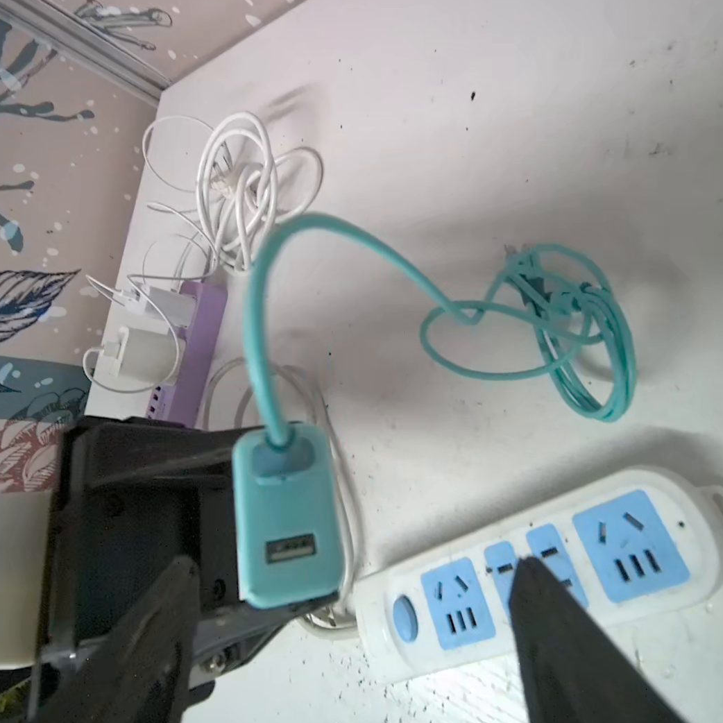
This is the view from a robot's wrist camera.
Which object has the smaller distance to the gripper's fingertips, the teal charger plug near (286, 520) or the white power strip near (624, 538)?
teal charger plug
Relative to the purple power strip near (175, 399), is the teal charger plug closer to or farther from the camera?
closer
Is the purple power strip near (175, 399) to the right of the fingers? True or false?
False
